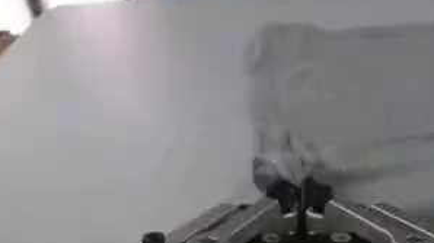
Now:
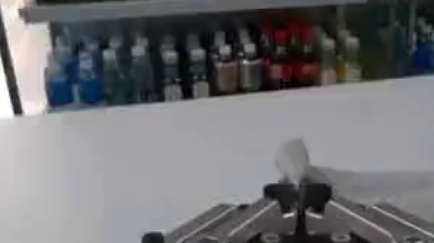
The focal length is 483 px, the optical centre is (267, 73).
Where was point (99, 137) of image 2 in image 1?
[191, 7]
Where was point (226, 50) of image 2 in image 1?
out of view
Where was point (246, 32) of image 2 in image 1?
out of view
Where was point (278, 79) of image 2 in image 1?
out of view
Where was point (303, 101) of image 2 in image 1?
out of view
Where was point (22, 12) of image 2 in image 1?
out of view
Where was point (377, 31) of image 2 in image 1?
out of view
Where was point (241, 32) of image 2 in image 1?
out of view
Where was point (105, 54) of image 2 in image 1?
out of view
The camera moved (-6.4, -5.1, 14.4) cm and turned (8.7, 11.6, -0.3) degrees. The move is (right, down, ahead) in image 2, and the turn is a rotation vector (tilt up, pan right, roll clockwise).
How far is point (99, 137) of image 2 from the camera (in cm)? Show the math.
In image 1: (191, 7)
Lens distortion: small
Without the rotation = (191, 7) rotated by (-8.7, -11.6, 0.3) degrees = (87, 79)
Disparity in y = 79 − 137 = -58 px
Pixels from centre = 79 − 73 = 6 px
Depth = (focal length × move down − pixels from centre × move ahead) / disparity = (483 × (-5.1) − 6 × 14.4) / (-58) = (-2463.3 − 86.4) / (-58) = -2549.7 / (-58) = 44.0 cm
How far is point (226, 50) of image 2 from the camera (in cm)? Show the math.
In image 1: out of view, so can't triangulate
Estimated depth ≈ 128.7 cm
